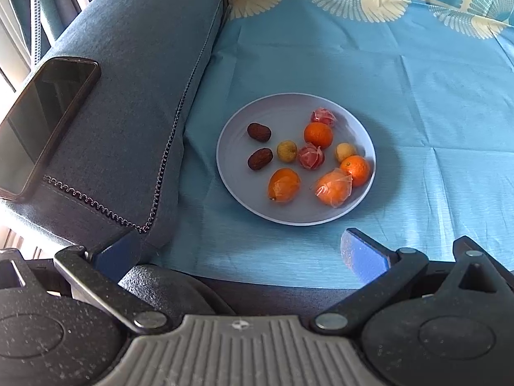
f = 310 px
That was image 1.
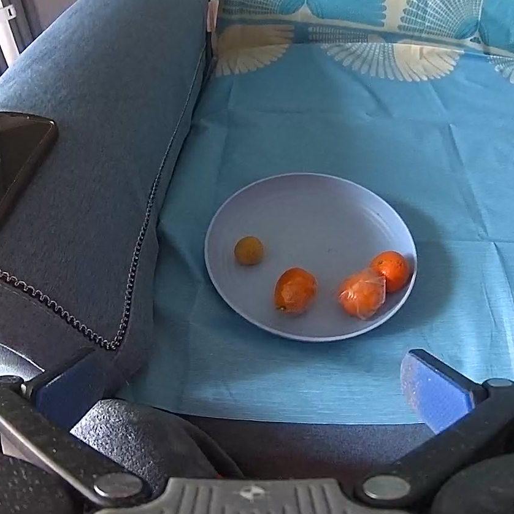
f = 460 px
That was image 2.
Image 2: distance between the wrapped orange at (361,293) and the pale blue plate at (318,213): 12.2 cm
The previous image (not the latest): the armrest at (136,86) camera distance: 32.4 cm
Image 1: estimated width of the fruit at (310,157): 3.1 cm
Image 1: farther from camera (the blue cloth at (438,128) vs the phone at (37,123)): The blue cloth
